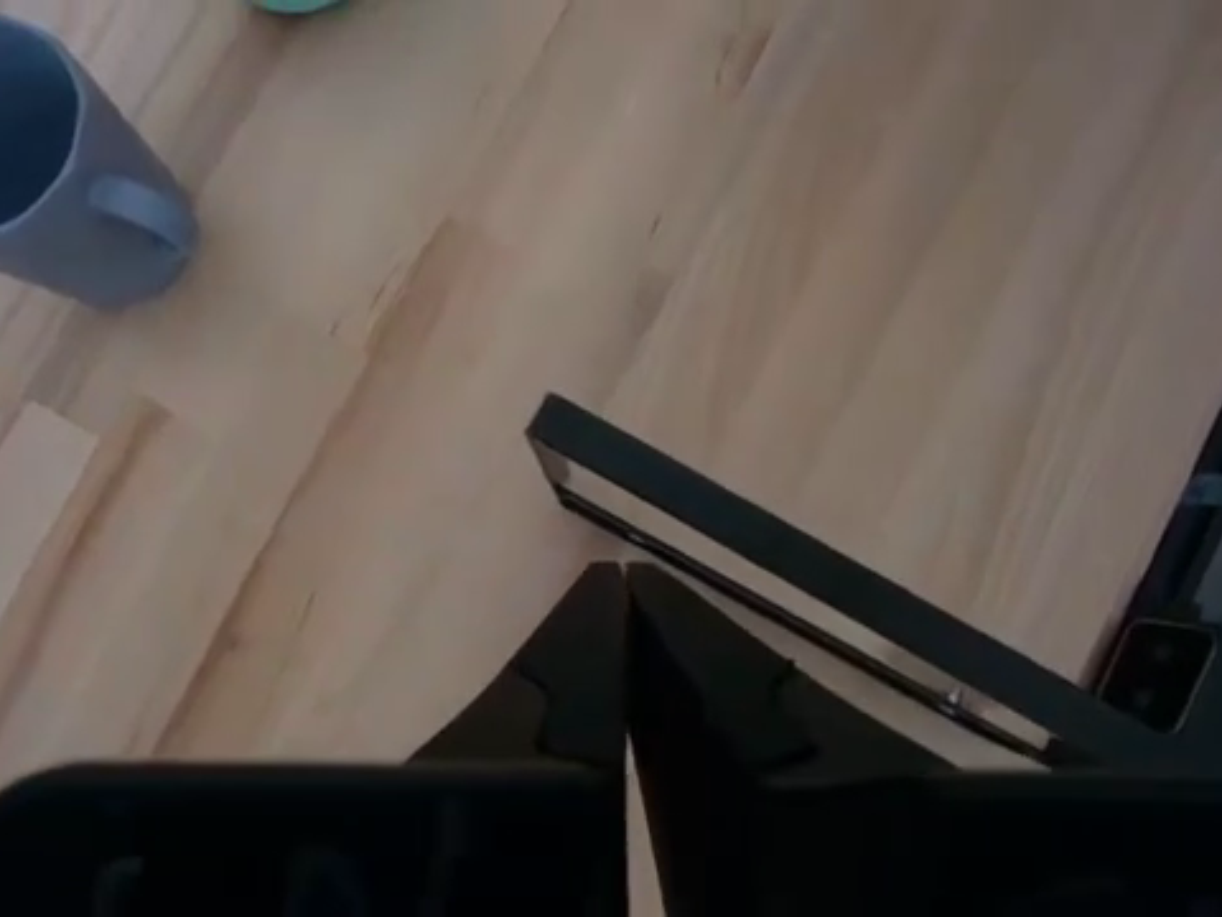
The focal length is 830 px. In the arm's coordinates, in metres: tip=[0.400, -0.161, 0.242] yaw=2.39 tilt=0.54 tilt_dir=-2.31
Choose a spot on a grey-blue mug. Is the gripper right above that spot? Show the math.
Grey-blue mug: pixel (8, 166)
Spot straight below the gripper: (580, 619)
Error right in the image: about -0.243 m
Error up in the image: about 0.191 m
Image right, in the arm's axes = (cos(yaw), sin(yaw)) = (cos(2.39), sin(2.39)) = (-0.731, 0.683)
Image up, in the arm's axes = (-sin(yaw), cos(yaw)) = (-0.683, -0.731)
Move = error right * image right + error up * image up = -0.243 * (-0.731, 0.683) + 0.191 * (-0.683, -0.731) = (0.047, -0.306) m
Target = tip + move = (0.400, -0.161) + (0.047, -0.306) = (0.447, -0.467) m
Distance to move = sqrt(0.047^2 + (-0.306)^2) = 0.310 m
Lined up (within 0.02 m)? 0.310 >= 0.02, so no
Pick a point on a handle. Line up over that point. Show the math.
Handle: pixel (120, 194)
Spot straight below the gripper: (580, 619)
Error right in the image: about -0.167 m
Error up in the image: about 0.152 m
Image right, in the arm's axes = (cos(yaw), sin(yaw)) = (cos(2.39), sin(2.39)) = (-0.731, 0.683)
Image up, in the arm's axes = (-sin(yaw), cos(yaw)) = (-0.683, -0.731)
Move = error right * image right + error up * image up = -0.167 * (-0.731, 0.683) + 0.152 * (-0.683, -0.731) = (0.018, -0.225) m
Target = tip + move = (0.400, -0.161) + (0.018, -0.225) = (0.418, -0.386) m
Distance to move = sqrt(0.018^2 + (-0.225)^2) = 0.226 m
Lined up to begin with (within 0.02 m)? 0.226 >= 0.02, so no
